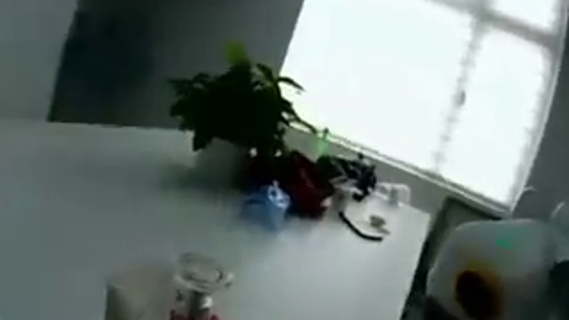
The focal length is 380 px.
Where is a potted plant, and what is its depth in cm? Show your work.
Pixel: (237, 112)
Edge pixels: (221, 73), (266, 159)
Size in the image = sqrt((266 - 221)**2 + (159 - 73)**2) = 97 px
Real size ~ 27.4 cm
Depth = focal length * real size / size in the image = 380 * 27.4 / 97 = 107.3 cm
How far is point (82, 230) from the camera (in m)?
0.550
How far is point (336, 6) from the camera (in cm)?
234.5
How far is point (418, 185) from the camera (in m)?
2.129
